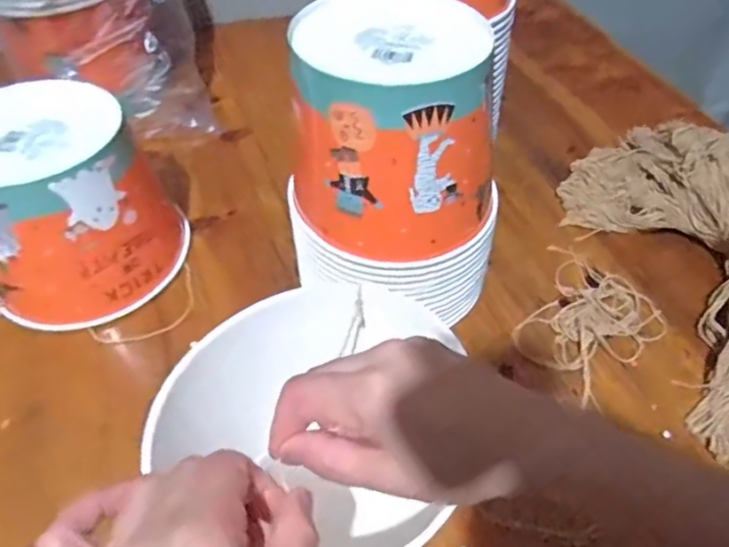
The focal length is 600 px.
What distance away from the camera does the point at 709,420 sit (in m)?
0.427

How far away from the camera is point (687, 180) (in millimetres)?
544

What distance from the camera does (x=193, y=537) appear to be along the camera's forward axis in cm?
23.5

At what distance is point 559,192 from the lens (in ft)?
1.983

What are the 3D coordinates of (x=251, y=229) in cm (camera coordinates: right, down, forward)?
(-10.4, -4.3, 59.3)

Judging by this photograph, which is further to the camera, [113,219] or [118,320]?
[118,320]

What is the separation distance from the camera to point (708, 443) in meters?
0.421

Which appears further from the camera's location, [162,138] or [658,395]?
[162,138]

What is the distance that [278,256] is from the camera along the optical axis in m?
0.573

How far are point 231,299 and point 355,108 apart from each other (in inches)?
9.89

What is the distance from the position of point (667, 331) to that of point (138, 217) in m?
0.454

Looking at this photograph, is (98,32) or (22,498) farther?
(98,32)

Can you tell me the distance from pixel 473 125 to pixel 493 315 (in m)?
0.201

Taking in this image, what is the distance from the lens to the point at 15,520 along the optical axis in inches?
16.60

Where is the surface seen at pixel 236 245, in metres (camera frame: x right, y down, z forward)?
(-0.116, -0.027, 0.582)

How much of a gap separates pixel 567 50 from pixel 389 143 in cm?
60.7

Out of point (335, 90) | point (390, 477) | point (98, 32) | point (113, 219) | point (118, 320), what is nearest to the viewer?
point (390, 477)

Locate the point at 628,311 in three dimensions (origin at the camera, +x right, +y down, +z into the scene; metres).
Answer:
(0.232, 0.033, 0.500)

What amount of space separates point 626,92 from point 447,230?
20.11 inches

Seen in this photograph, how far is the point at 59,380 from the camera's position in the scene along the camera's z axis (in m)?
0.502

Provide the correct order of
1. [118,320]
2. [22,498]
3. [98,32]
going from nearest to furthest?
[22,498]
[118,320]
[98,32]

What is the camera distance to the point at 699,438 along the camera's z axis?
42.7cm

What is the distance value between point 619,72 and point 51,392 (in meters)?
0.751
